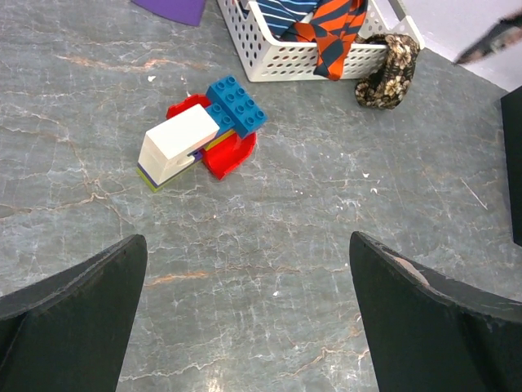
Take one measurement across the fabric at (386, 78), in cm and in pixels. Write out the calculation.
Real size: about 10.6 cm
Opposite edges: (386, 109), (388, 34)
Apparent size = sqrt((388 - 386)^2 + (109 - 34)^2) = 75 px
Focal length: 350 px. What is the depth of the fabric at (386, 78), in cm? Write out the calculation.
Distance = focal length * real size / apparent size = 350 * 10.6 / 75 = 49.5 cm
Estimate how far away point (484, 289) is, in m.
0.516
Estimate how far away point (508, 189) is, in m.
0.636
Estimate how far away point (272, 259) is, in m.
0.396
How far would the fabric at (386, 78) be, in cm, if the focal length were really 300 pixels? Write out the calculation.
Distance = focal length * real size / apparent size = 300 * 10.6 / 75 = 42.4 cm
